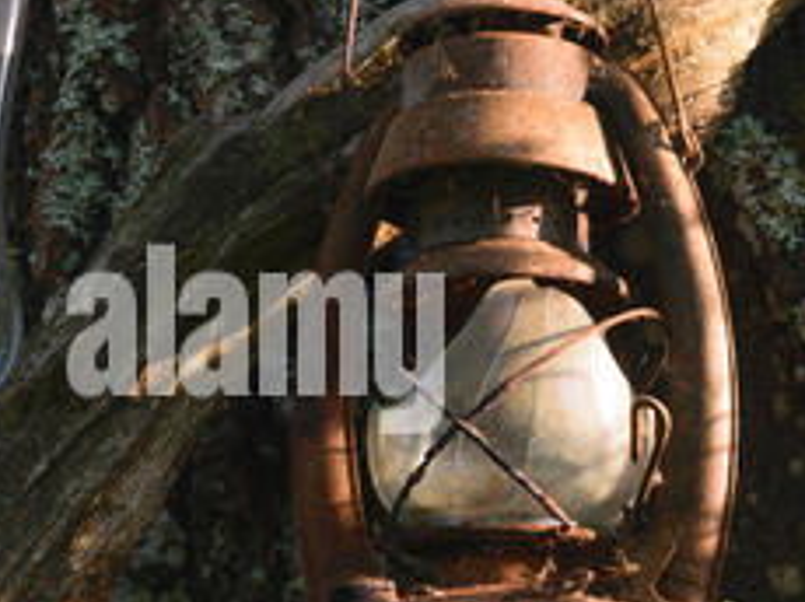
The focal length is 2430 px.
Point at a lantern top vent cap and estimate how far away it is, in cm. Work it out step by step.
Pixel: (505, 19)
Endpoints: (414, 22), (603, 29)
Size in pixels = sqrt((603 - 414)^2 + (29 - 22)^2) = 189 px
Real size ≈ 6.7 cm
Distance from the camera = focal length * real size / size in pixels = 2430 * 6.7 / 189 = 86.1 cm
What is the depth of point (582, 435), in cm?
83.7
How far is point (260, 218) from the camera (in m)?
0.963
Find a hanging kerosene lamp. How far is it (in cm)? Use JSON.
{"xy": [519, 414], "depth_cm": 83.7}
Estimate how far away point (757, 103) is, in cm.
102.2
